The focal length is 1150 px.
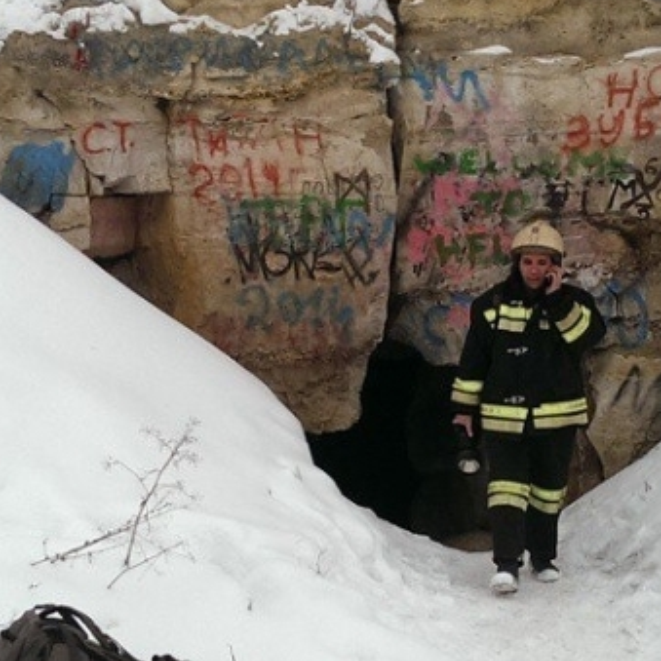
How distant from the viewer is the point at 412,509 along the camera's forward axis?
9.58 m

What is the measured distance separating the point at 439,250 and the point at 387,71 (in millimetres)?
1098

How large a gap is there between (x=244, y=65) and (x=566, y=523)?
316cm

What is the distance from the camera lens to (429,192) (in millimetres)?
6906

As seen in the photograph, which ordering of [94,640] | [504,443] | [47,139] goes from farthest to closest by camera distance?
1. [47,139]
2. [504,443]
3. [94,640]

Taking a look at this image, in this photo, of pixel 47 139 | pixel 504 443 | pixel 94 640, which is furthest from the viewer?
pixel 47 139

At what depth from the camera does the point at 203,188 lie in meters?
6.71

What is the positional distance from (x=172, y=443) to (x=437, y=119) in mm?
2969

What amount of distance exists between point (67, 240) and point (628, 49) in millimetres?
3397

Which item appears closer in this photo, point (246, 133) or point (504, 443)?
point (504, 443)

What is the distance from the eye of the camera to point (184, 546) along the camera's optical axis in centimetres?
394

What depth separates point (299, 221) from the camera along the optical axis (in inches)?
267

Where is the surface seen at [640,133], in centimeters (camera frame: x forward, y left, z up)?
(672, -182, 115)

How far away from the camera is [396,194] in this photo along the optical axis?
6.89 meters

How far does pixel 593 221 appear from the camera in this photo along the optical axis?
22.6 feet

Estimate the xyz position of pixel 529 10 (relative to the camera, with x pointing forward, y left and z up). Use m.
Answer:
(6.75, -1.16, 1.86)

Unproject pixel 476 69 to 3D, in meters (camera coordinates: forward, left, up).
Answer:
(6.77, -0.85, 1.52)

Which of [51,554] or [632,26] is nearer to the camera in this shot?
[51,554]

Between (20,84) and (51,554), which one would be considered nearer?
(51,554)

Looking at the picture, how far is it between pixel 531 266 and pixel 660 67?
1.93 m

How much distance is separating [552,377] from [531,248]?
623mm

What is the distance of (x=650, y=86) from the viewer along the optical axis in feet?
21.9

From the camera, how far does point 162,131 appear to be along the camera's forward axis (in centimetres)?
666
